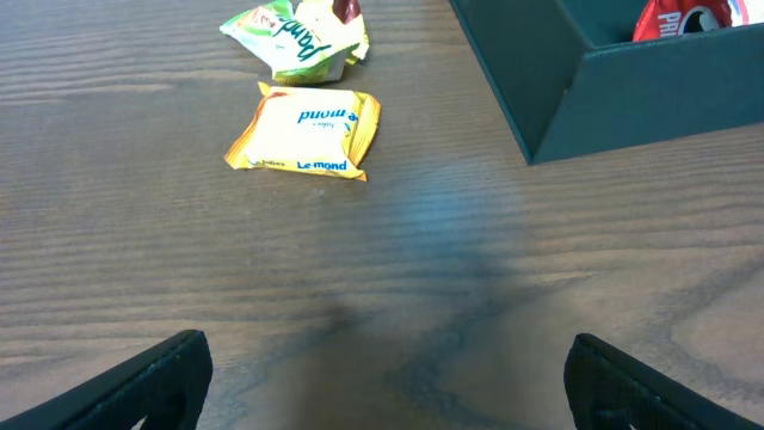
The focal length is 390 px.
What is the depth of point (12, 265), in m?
0.207
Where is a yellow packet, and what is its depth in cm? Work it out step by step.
Position in the image: (308, 133)
Edge pixels: (249, 125), (372, 137)
Span in pixels = √((372 − 249)² + (137 − 125)²) = 124 px
Real span ≈ 7.1 cm
Distance from the camera = focal length × real span / span in pixels = 390 × 7.1 / 124 = 22.3 cm
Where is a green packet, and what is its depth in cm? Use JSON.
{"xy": [303, 49], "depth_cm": 23.6}
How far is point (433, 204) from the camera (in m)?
0.219
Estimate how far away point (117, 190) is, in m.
0.231
